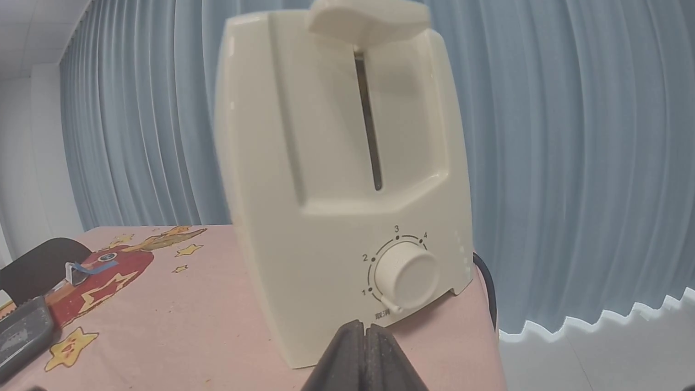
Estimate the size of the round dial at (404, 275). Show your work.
True span ≈ 3.0 cm
Edge pixels: (375, 283), (439, 267)
Span in the image = sqrt((439 - 375)^2 + (283 - 267)^2) = 66 px
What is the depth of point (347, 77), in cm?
9.1
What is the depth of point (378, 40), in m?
0.087
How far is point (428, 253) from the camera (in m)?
0.100
